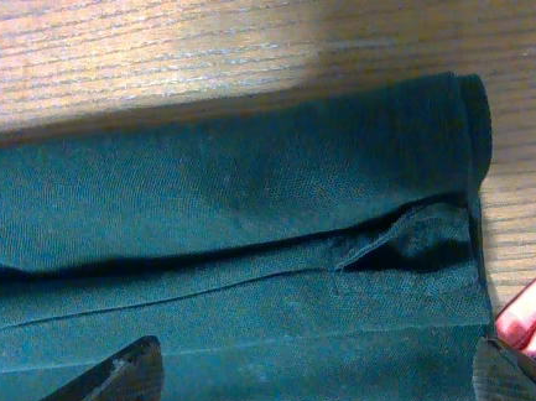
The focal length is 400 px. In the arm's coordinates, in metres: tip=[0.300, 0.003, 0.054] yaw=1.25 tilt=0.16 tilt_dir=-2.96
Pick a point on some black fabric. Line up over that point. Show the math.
Black fabric: pixel (263, 239)
Where the gripper would land: (328, 268)
Error right in the image ≈ -0.026 m
Error up in the image ≈ 0.010 m
Image right, in the arm's axes = (cos(yaw), sin(yaw)) = (cos(1.25), sin(1.25)) = (0.315, 0.949)
Image up, in the arm's axes = (-sin(yaw), cos(yaw)) = (-0.949, 0.315)
Move = error right * image right + error up * image up = -0.026 * (0.315, 0.949) + 0.010 * (-0.949, 0.315) = (-0.018, -0.022) m
Target = tip + move = (0.300, 0.003) + (-0.018, -0.022) = (0.282, -0.019) m
Length of the move = sqrt((-0.018)^2 + (-0.022)^2) = 0.028 m
Lined up already (within 0.02 m)? 0.028 >= 0.02, so no
